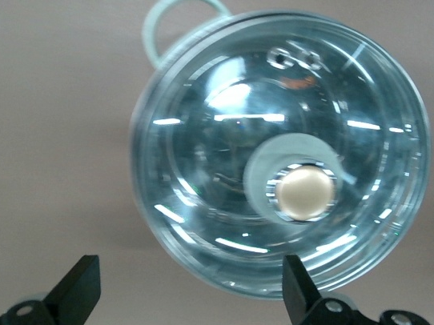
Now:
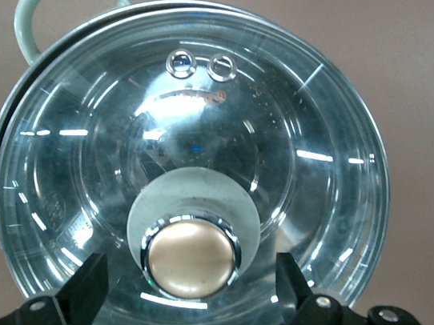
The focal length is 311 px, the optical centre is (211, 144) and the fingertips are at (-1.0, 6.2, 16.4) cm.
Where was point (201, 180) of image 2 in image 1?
[299, 140]
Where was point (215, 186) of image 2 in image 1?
[309, 143]
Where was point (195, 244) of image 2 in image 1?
[310, 182]
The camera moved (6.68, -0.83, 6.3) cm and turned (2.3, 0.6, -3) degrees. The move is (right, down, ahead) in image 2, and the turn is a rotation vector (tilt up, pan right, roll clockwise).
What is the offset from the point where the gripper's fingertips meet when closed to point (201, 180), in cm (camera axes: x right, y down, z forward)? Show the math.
In image 1: (299, 140)
Lens distortion: small
Without the rotation = (299, 140) rotated by (-2.3, -0.6, 3) degrees = (295, 157)
Disparity in x = 295 - 201 = 94 px
Pixels from centre = 295 - 211 = 84 px
Depth = (focal length × move right - pixels from centre × move ahead) / disparity = (311 × 6.68 - 84 × 6.3) / 94 = (2077.48 - 529.2) / 94 = 1548.28 / 94 = 16.5 cm
Right of the camera = (x - centre x) × depth / focal length = (201 - 211) × 16.5 / 311 = -0.5 cm
Down from the camera = (y - centre y) × depth / focal length = (180 - 144) × 16.5 / 311 = 1.9 cm
Offset = (right, down, depth) - fingertips = (-0.5, 1.9, 16.5) - (-1.0, 6.2, 16.4) = (0.5, -4.3, 0.1) cm
Between the fingers? no
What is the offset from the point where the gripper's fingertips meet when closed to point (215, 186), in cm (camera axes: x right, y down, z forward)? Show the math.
In image 1: (309, 143)
Lens distortion: small
Without the rotation = (309, 143) rotated by (-2.3, -0.6, 3) degrees = (305, 161)
Disparity in x = 305 - 215 = 90 px
Pixels from centre = 305 - 211 = 94 px
Depth = (focal length × move right - pixels from centre × move ahead) / disparity = (311 × 6.68 - 94 × 6.3) / 90 = (2077.48 - 592.2) / 90 = 1485.28 / 90 = 16.5 cm
Right of the camera = (x - centre x) × depth / focal length = (215 - 211) × 16.5 / 311 = 0.2 cm
Down from the camera = (y - centre y) × depth / focal length = (186 - 144) × 16.5 / 311 = 2.2 cm
Offset = (right, down, depth) - fingertips = (0.2, 2.2, 16.5) - (-1.0, 6.2, 16.4) = (1.2, -4.0, 0.1) cm
Between the fingers? no
